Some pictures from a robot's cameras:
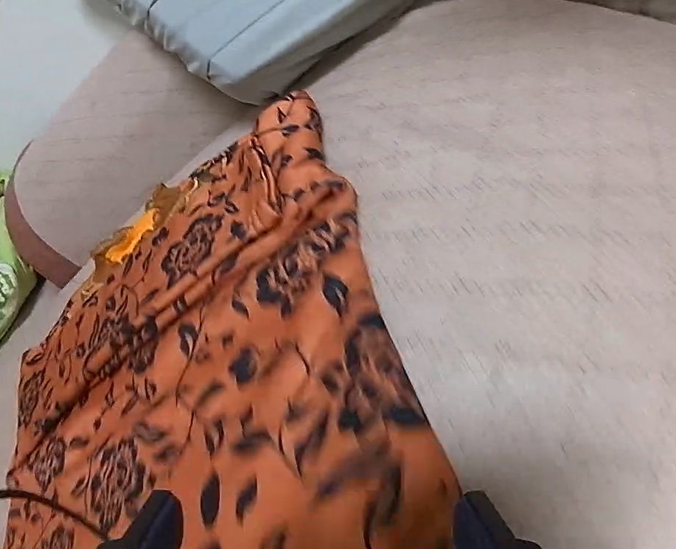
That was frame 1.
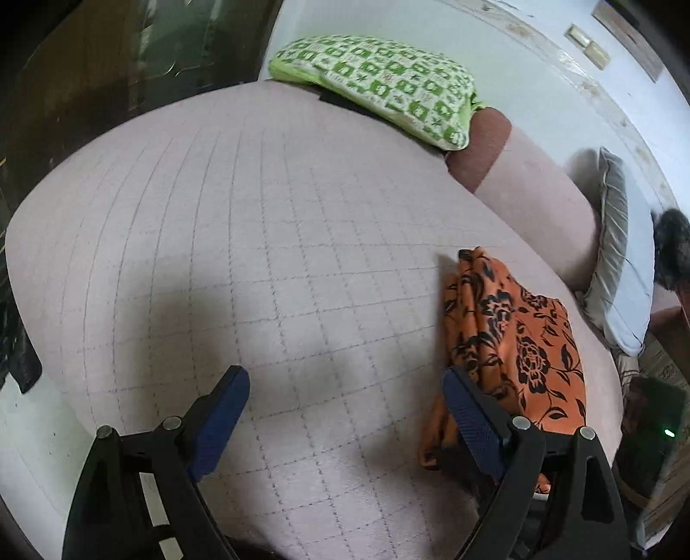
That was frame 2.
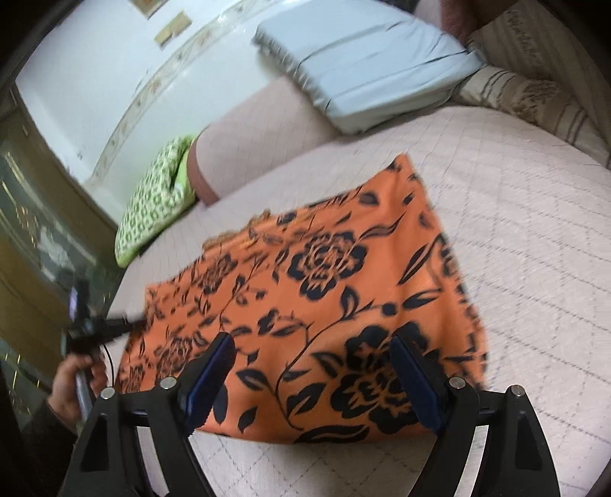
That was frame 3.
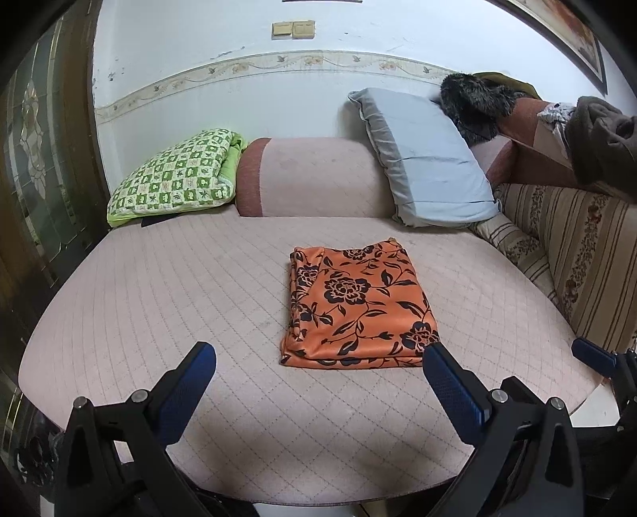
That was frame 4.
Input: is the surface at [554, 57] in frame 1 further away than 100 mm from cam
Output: Yes.
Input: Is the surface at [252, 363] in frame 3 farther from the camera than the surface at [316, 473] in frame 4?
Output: No.
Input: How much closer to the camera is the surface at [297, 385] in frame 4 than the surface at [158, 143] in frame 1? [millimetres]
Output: 339 mm.
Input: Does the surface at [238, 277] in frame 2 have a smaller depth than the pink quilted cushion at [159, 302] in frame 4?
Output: Yes.
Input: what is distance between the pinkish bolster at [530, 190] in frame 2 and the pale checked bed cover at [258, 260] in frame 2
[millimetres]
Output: 662 mm.
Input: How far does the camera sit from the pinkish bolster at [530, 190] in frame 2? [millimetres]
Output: 505 mm.
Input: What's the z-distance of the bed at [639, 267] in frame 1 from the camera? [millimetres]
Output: 160 mm.
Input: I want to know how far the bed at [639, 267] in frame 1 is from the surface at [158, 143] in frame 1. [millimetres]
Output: 648 mm.
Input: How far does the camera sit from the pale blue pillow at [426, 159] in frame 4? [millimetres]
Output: 579 mm.
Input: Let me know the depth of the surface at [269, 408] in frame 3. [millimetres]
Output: 143 mm.
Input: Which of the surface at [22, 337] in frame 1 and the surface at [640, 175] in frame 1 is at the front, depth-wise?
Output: The surface at [640, 175] in frame 1.
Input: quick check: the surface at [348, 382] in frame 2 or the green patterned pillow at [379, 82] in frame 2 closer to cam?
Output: The surface at [348, 382] in frame 2.
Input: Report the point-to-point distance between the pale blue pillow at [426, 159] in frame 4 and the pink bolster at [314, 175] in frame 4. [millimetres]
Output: 334 mm.
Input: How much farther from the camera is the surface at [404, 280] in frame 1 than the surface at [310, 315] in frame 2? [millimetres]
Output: 35 mm.
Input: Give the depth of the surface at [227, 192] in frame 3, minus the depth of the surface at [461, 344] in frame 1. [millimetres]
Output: 443 mm.
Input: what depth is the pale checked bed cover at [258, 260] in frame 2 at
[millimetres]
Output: 210 mm.
